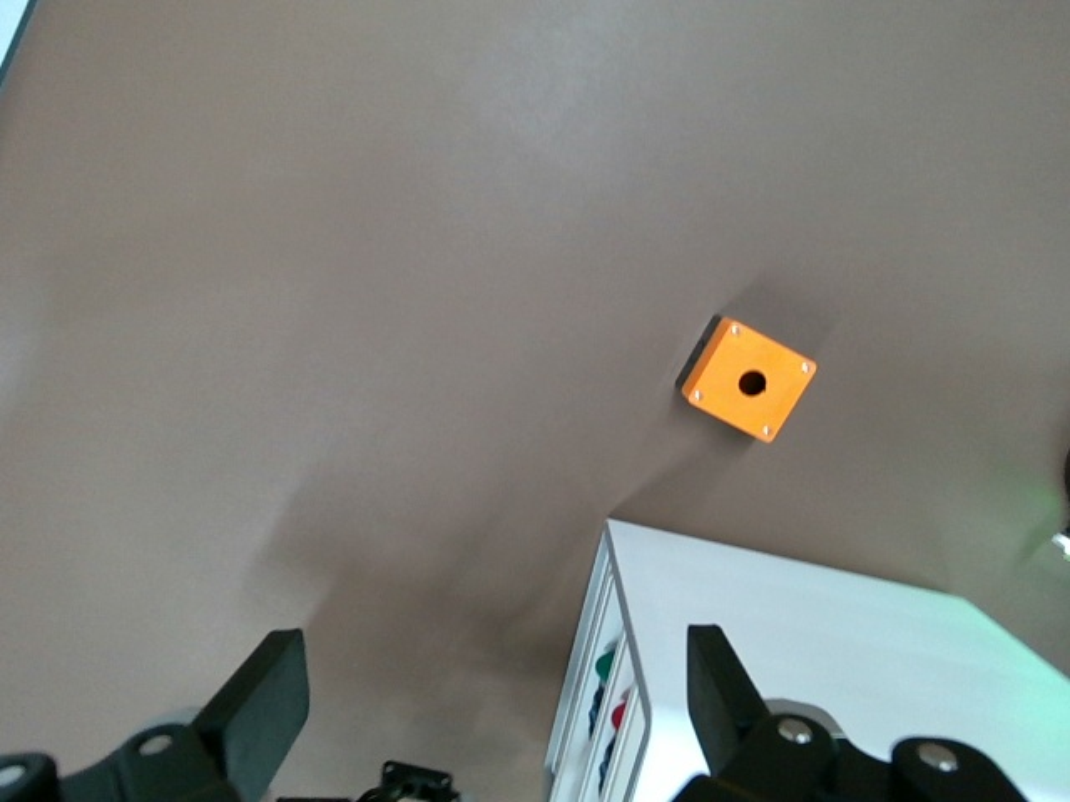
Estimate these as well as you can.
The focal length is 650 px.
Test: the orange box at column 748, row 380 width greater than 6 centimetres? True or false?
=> True
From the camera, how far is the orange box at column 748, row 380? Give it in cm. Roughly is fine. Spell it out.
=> Fifty-one centimetres
